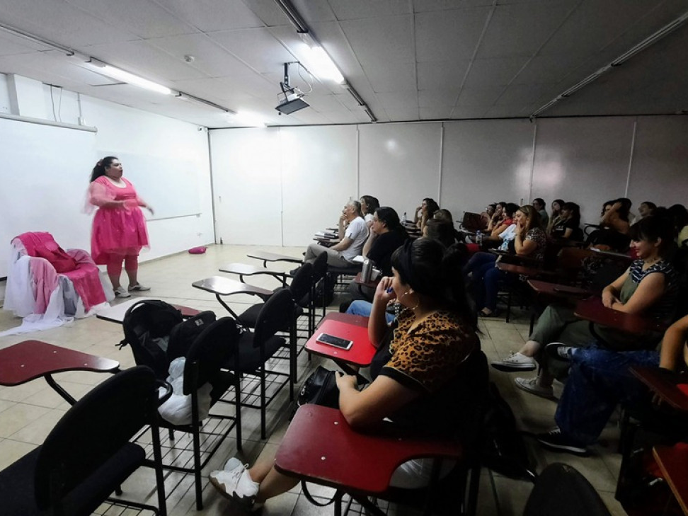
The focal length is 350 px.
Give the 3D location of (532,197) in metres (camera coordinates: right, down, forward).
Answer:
(3.87, -1.23, 7.27)

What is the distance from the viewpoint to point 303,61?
3913mm

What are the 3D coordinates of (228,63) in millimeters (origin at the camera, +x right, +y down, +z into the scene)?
(-1299, -2185, 3981)

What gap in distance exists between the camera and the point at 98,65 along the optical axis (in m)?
3.95

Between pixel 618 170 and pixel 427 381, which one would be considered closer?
pixel 427 381

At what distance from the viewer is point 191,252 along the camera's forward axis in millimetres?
7719

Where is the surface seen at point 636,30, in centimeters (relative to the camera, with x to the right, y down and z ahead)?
(249, -193, 302)

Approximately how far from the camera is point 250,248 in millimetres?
8430

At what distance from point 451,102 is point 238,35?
12.4ft

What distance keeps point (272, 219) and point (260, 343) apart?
22.3ft

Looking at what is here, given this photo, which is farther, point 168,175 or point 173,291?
point 168,175

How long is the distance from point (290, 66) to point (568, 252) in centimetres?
374

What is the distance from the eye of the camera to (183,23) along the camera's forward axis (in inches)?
119

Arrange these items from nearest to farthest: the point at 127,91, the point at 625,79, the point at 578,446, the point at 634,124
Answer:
the point at 578,446 < the point at 625,79 < the point at 127,91 < the point at 634,124

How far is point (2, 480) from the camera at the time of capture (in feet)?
3.94

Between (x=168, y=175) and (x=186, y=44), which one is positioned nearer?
(x=186, y=44)

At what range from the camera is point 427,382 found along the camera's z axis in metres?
1.13

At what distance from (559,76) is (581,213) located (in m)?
3.78

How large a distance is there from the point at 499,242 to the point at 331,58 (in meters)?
3.53

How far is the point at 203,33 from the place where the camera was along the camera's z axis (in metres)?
3.21

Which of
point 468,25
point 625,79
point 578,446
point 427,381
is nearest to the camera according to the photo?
point 427,381

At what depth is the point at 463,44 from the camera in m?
3.38

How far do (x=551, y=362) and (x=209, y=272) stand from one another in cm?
527
